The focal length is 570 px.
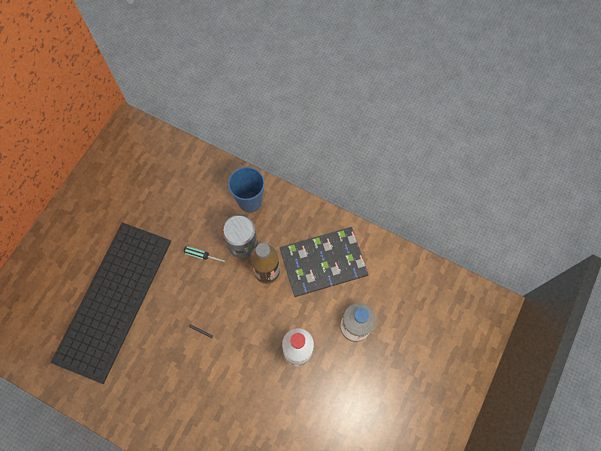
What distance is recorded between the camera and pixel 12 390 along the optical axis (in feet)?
6.091

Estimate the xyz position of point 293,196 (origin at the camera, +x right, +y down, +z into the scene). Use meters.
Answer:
(-0.018, -0.072, 1.435)

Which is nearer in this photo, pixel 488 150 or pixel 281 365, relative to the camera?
pixel 281 365

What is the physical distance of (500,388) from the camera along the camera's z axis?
1.196 m

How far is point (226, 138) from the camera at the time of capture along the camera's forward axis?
2.167 meters

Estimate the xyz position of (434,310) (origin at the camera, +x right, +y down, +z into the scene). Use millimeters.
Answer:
(314, 199, 1340)

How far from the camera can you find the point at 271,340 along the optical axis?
131.5 centimetres

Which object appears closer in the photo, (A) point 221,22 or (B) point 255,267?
(B) point 255,267

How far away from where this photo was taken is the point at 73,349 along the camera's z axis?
129.2 cm

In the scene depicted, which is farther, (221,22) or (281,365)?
(221,22)

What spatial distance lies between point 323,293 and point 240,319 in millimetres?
204

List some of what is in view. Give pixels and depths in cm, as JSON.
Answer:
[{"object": "screwdriver", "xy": [198, 253], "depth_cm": 136.3}, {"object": "can", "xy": [240, 236], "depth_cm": 128.3}, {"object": "bottle", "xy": [265, 263], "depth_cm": 122.7}]

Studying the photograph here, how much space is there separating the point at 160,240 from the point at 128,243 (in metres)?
0.076

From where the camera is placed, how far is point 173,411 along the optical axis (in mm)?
1262

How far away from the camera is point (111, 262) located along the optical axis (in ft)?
4.455

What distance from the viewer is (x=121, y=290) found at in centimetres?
133.5

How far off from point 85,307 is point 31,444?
77.6 centimetres

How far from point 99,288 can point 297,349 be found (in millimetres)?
510
